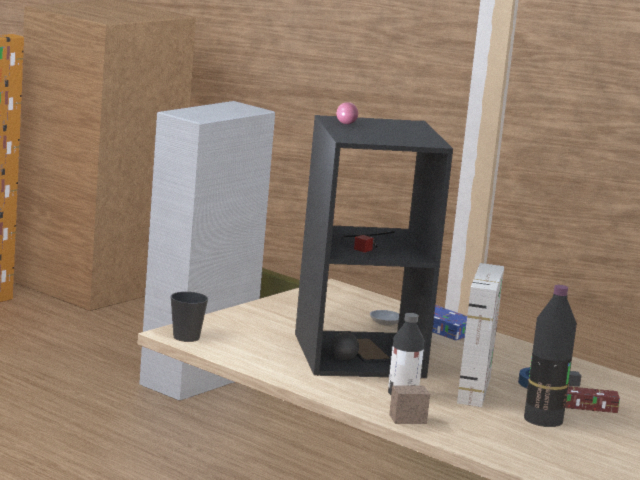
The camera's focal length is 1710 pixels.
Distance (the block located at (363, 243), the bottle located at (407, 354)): 1 foot
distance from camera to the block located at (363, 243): 13 feet
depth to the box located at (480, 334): 12 feet
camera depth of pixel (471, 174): 17 feet
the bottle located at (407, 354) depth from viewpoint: 13 feet
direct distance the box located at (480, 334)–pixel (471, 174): 5 feet
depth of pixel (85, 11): 21 feet
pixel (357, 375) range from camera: 13 feet
